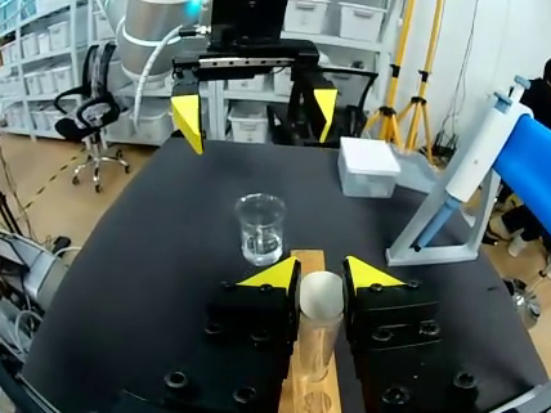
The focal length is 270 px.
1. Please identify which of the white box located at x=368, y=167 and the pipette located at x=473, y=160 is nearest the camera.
the pipette
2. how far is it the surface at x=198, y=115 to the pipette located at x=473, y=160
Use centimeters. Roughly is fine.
24cm
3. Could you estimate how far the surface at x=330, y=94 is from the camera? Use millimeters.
191mm
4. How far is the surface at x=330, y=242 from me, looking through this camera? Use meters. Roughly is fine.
0.42m
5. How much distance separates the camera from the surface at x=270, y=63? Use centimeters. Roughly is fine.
22cm
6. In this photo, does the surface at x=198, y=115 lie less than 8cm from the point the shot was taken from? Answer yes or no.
no
